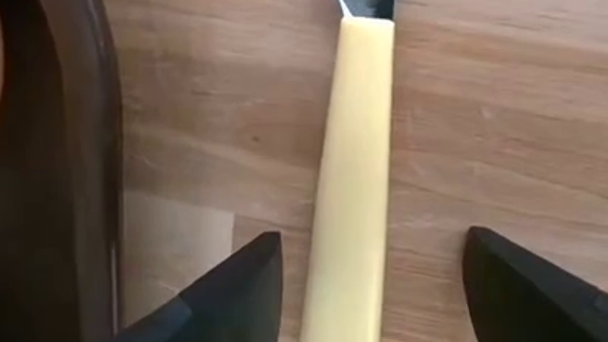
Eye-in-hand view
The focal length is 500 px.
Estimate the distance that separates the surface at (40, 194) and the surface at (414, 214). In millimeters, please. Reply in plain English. Looks like 82 mm.
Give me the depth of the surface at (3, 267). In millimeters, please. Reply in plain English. About 121 mm from the camera.
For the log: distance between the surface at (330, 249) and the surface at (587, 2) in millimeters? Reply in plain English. My estimate is 62 mm.
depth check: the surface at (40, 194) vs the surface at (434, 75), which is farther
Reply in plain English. My answer is the surface at (40, 194).
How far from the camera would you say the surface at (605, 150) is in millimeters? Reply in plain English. Maybe 84 mm.
